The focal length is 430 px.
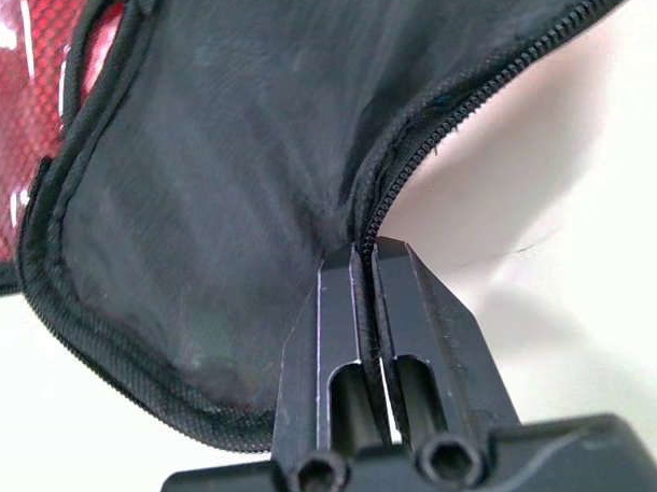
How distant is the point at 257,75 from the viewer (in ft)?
0.410

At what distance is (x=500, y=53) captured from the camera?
0.086 metres

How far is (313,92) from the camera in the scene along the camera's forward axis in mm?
116

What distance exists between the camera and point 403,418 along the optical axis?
6.1 cm

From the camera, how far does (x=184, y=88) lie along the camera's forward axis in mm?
133

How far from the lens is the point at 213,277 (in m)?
0.122

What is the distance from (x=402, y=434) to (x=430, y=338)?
0.047ft

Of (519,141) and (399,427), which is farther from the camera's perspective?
(519,141)

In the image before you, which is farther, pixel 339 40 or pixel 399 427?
pixel 339 40

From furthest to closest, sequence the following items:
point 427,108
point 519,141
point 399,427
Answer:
point 519,141
point 427,108
point 399,427

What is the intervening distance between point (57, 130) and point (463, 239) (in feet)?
0.473

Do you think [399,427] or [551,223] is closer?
[399,427]

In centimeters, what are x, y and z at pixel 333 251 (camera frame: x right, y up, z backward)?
(0.1, -0.1, -10.1)

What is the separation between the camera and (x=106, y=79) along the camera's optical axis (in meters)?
0.142

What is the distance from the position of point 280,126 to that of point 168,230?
47mm

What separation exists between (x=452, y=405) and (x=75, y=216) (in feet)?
0.452

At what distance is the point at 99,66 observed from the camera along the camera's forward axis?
14.7cm

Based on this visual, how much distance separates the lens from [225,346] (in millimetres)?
117

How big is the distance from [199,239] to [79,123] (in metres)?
0.065

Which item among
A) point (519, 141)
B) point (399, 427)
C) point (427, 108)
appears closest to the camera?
point (399, 427)

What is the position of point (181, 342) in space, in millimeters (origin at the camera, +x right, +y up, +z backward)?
(-42, -27, -120)

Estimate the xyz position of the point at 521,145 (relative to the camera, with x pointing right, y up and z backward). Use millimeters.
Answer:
(57, 29, -124)

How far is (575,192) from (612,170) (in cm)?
1.2
